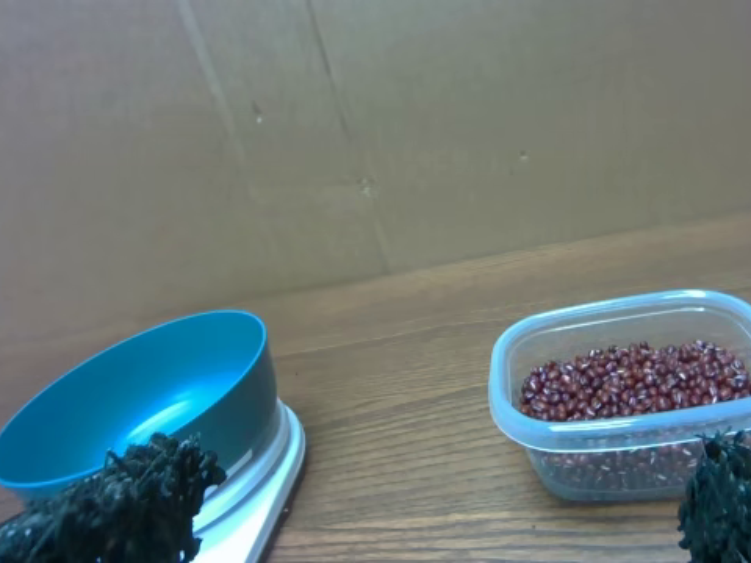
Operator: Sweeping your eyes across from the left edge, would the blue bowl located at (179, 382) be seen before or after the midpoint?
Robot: before
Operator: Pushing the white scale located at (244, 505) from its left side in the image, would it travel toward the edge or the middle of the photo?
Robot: the middle
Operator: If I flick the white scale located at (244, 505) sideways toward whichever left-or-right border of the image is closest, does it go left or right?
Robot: left
